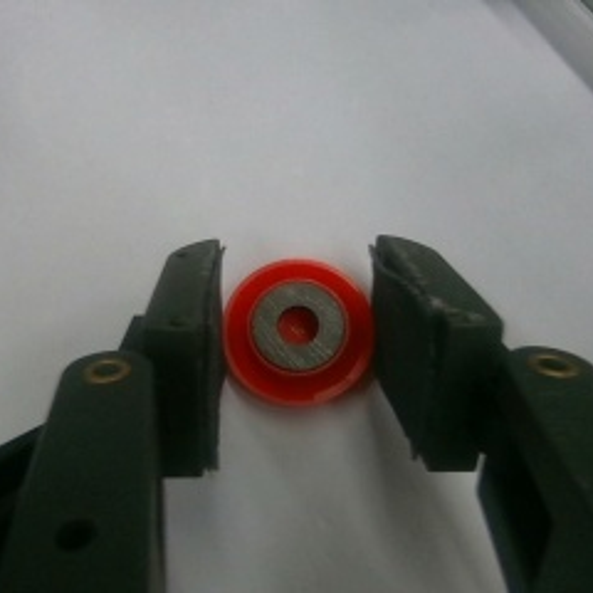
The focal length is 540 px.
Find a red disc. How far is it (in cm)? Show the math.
Location: (287, 384)
Opposite edges: (297, 260), (297, 403)
Span in pixels = 403 - 260 = 143 px
Physical span: about 2.8 cm
Distance = focal length * physical span / span in pixels = 540 * 2.8 / 143 = 10.6 cm
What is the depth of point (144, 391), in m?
0.07
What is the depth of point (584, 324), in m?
0.10
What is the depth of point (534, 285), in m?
0.11
